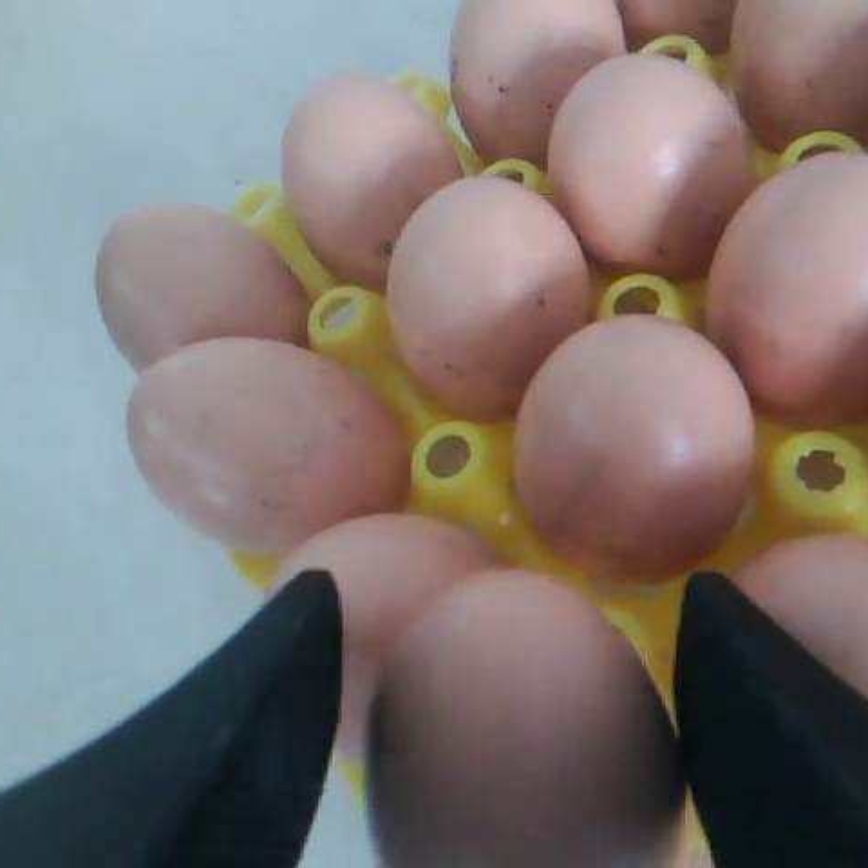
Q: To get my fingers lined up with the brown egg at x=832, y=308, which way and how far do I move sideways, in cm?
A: I'd say 5.1 cm right.
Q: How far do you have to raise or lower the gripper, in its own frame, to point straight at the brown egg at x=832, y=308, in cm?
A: Shift 3.5 cm up.
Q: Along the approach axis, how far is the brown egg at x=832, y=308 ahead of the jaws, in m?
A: 0.038 m from the fingertips.
